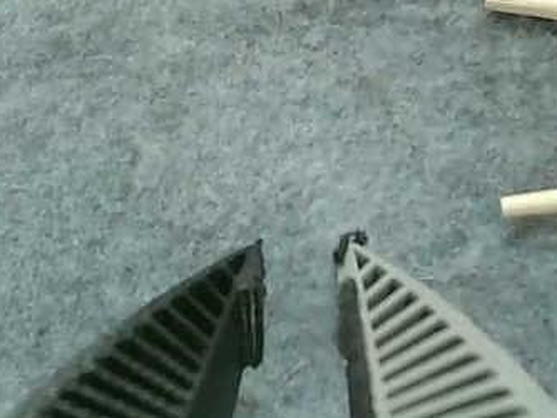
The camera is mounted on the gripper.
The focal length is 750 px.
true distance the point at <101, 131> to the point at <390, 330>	0.12 metres.
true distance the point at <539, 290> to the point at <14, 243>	0.13 metres.
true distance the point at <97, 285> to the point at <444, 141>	0.09 metres.
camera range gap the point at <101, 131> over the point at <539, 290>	0.05 metres.
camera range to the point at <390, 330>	0.11 metres.
